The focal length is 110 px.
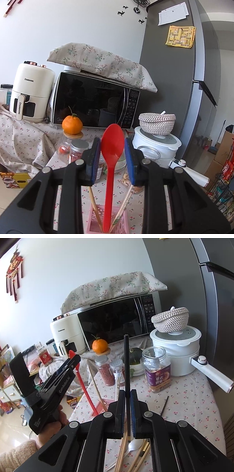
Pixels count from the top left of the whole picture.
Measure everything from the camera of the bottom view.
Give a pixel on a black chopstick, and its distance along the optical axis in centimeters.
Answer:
[126,364], 11.9 centimeters

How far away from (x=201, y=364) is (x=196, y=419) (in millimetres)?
197

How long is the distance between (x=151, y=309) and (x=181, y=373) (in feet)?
1.299

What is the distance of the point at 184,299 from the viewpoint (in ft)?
1.634

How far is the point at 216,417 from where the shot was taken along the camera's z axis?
203 millimetres

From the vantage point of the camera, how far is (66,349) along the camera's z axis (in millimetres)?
672

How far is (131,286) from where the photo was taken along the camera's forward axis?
0.507m

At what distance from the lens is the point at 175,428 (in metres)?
0.054

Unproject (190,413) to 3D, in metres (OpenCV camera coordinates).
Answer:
(0.242, 0.193, 0.270)

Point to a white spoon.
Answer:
(134, 446)

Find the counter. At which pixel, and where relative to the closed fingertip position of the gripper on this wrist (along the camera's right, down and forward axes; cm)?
[191, 400], offset (25.3, 11.5, 18.9)

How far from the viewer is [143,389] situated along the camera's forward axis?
0.444 m

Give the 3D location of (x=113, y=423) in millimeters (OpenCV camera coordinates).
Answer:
(-3, 48, 68)

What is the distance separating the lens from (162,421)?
0.059 metres

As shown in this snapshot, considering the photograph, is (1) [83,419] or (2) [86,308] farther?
(2) [86,308]

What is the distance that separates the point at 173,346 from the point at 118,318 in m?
0.356

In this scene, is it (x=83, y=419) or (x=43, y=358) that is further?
(x=43, y=358)

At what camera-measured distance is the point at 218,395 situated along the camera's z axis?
489 mm

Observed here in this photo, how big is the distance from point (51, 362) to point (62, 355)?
0.135 metres

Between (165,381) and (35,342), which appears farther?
(35,342)
